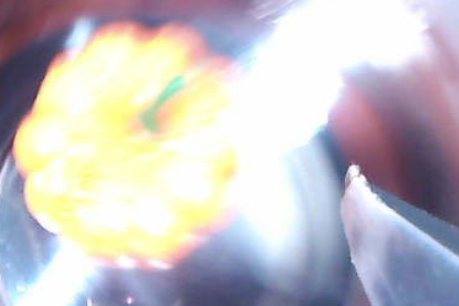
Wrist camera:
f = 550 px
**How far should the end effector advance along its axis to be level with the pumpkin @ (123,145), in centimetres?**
4.0

